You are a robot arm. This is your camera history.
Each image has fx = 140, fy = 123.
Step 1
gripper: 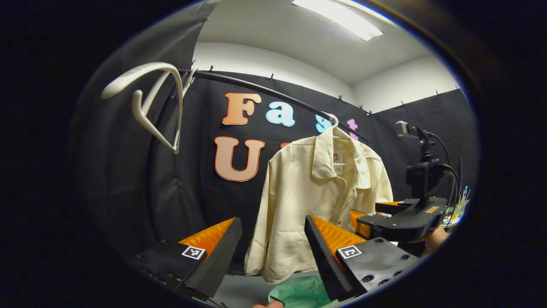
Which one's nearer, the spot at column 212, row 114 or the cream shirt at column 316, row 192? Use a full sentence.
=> Between the spot at column 212, row 114 and the cream shirt at column 316, row 192, the one that comes first in depth is the cream shirt at column 316, row 192.
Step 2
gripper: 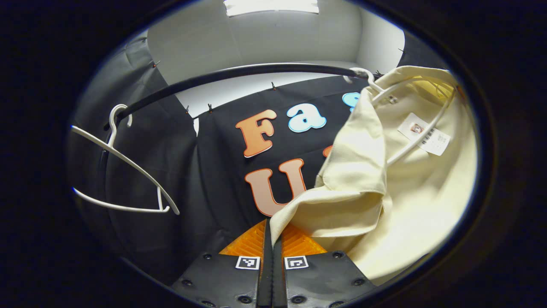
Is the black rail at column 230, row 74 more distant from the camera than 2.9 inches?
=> Yes
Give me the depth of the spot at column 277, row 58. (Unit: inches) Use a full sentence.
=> The spot at column 277, row 58 lies at roughly 63.2 inches from the camera.
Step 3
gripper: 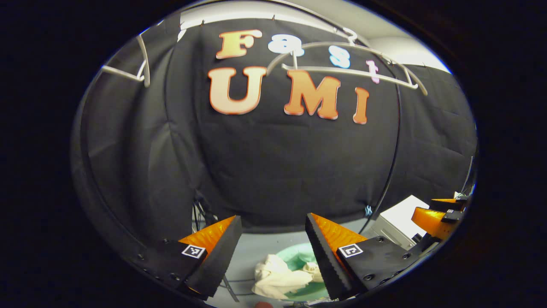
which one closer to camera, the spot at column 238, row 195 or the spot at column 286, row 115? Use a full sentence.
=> Measured from the camera, the closer of the spot at column 238, row 195 and the spot at column 286, row 115 is the spot at column 286, row 115.
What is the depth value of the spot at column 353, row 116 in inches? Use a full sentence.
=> Seen from the camera, the spot at column 353, row 116 lies at a depth of 28.4 inches.
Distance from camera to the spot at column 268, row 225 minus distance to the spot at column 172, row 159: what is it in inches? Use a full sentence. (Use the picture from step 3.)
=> Subtracting the depth of the spot at column 172, row 159 from that of the spot at column 268, row 225 gives 13.7 inches.
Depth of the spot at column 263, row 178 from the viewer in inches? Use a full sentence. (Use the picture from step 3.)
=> The spot at column 263, row 178 has a depth from the camera of 33.3 inches.
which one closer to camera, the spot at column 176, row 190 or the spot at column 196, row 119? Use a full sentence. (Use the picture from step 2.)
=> Of the spot at column 176, row 190 and the spot at column 196, row 119, the shallower in depth is the spot at column 176, row 190.
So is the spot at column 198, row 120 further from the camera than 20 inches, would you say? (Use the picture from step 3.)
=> Yes
